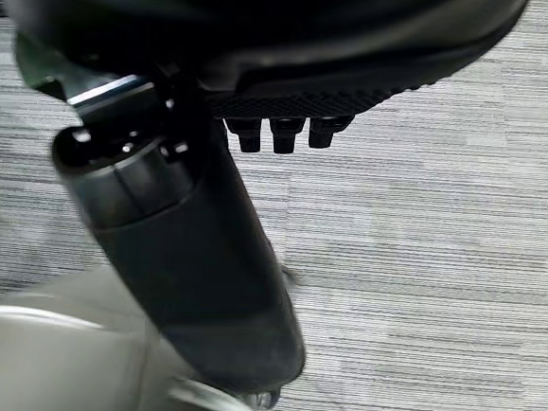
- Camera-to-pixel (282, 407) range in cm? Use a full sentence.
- Looking through the camera, pixel (282, 407) is about 58.1 cm away.
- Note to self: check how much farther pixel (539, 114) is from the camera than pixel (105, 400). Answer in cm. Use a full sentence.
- In this image, pixel (539, 114) is behind pixel (105, 400) by roughly 54.3 cm.
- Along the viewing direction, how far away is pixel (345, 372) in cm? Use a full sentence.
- The distance from the camera to pixel (345, 372) is 59.3 cm.
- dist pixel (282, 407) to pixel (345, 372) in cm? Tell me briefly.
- Straight-line distance, pixel (282, 407) to pixel (345, 372): 14.9 cm.
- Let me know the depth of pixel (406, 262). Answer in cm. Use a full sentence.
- The distance between the lens and pixel (406, 262) is 63.5 cm.
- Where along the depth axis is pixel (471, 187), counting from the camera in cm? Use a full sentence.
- Along the camera's viewing axis, pixel (471, 187) is 66.5 cm out.
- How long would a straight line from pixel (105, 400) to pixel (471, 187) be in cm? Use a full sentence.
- Measured point to point, pixel (105, 400) and pixel (471, 187) are 76.3 cm apart.
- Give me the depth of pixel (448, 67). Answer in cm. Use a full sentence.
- Pixel (448, 67) lies at roughly 5.8 cm from the camera.
